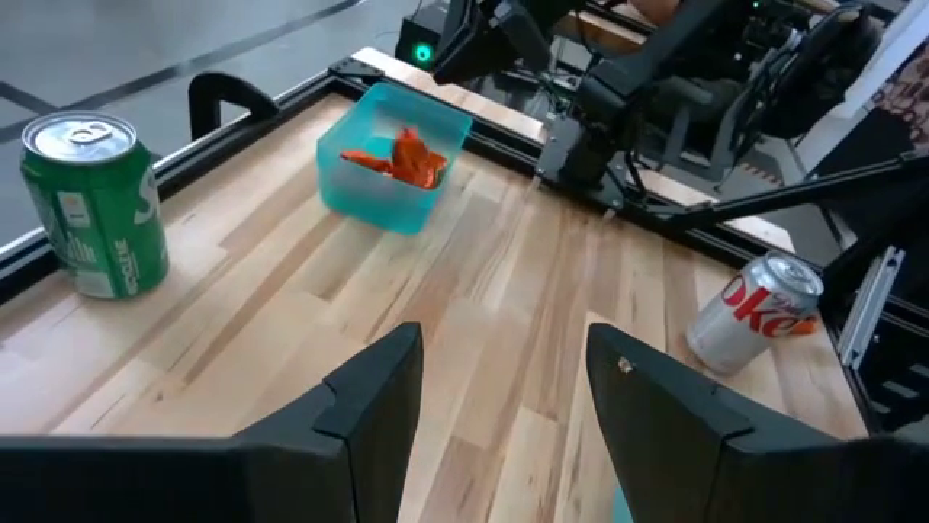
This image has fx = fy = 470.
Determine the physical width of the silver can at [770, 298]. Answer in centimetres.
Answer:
Around 6.3 cm
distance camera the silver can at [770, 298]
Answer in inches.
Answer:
Around 16.3 in
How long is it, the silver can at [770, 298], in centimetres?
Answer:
Around 12.9 cm
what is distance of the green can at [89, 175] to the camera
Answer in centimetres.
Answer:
Around 27.2 cm
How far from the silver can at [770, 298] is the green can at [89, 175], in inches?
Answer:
Around 20.3 in
